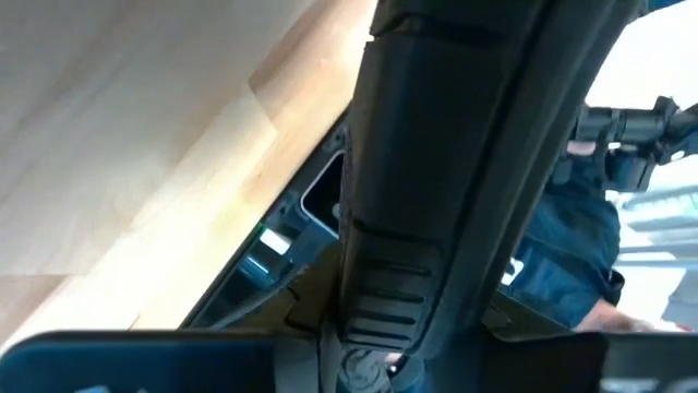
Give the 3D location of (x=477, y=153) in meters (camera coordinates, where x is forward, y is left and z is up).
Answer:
(0.050, -0.018, 0.007)

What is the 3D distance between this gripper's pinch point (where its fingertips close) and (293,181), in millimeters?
95

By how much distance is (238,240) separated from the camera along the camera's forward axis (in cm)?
17.1

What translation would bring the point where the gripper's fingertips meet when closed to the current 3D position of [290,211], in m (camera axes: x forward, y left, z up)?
(0.103, 0.047, 0.012)

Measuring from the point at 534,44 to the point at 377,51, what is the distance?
0.063 feet

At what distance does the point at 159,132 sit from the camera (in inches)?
3.19

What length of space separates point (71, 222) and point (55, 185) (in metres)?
0.012

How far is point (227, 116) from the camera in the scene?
0.100 m

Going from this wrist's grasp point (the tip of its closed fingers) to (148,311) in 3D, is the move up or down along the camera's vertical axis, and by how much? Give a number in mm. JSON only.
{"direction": "down", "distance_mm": 23}

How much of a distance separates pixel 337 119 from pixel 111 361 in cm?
16.9

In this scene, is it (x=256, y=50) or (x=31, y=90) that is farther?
(x=256, y=50)

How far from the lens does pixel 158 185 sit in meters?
0.092

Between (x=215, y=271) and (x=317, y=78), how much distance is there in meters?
0.102

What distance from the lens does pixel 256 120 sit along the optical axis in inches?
4.60

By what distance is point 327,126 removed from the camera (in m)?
0.184

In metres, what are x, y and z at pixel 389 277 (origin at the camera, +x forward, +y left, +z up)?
(0.062, -0.007, -0.014)

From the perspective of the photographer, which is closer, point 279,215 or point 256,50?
point 256,50

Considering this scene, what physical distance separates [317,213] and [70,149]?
0.511 ft

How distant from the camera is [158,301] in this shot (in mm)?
135

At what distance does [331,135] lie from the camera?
0.638 ft

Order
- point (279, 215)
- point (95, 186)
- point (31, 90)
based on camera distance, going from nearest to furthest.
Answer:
1. point (31, 90)
2. point (95, 186)
3. point (279, 215)

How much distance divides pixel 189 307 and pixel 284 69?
0.400 feet

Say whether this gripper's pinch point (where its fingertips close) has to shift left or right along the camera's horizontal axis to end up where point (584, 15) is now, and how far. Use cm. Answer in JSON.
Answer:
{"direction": "right", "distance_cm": 1.7}

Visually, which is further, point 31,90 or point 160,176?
point 160,176

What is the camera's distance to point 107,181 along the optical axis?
76mm

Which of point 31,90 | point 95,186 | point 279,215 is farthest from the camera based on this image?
point 279,215

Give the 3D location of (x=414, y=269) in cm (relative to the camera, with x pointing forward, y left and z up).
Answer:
(6.1, -1.1, -1.2)
